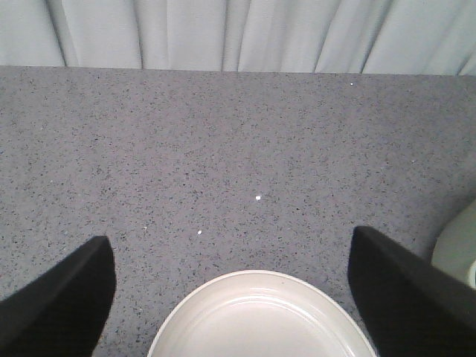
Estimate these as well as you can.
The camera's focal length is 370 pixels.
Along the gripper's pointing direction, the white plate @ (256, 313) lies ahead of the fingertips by 0.17 m.
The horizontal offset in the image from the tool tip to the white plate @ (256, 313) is 0.03 m right.
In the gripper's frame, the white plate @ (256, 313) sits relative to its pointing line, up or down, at 0.19 m down.
